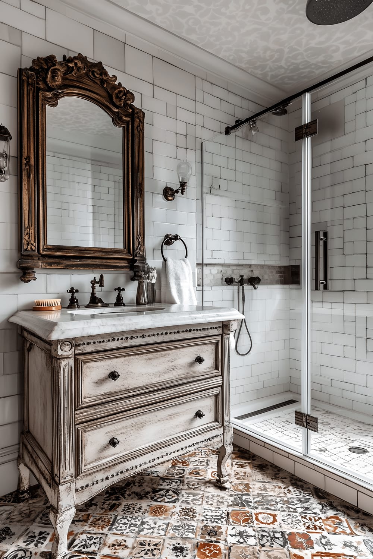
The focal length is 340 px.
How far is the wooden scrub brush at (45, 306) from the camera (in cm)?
163.0
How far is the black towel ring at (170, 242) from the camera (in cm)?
229.7
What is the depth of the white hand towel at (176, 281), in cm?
216.0
